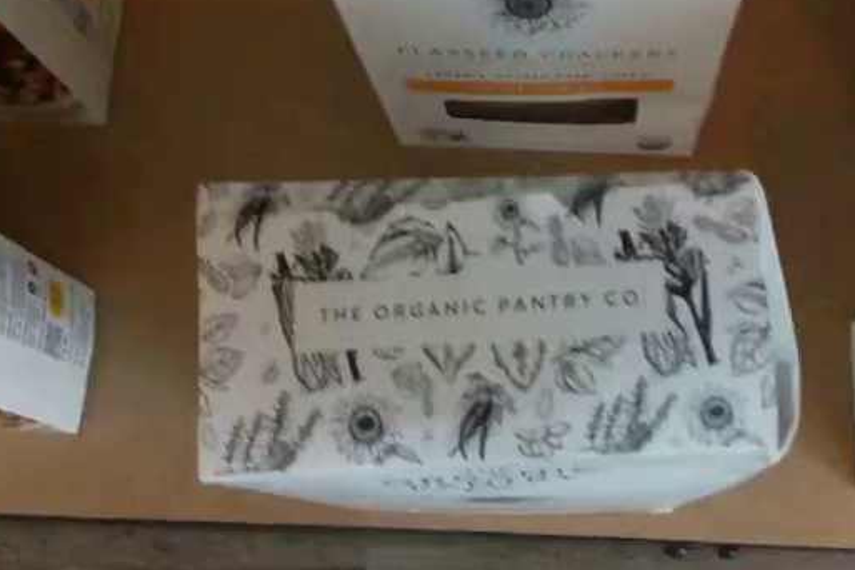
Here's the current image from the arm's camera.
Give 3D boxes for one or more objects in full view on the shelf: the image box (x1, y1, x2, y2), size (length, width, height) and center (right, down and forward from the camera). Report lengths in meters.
1. white food box: [198, 172, 798, 512], [0.123, 0.065, 0.194], [0.024, 0.033, 0.291] m

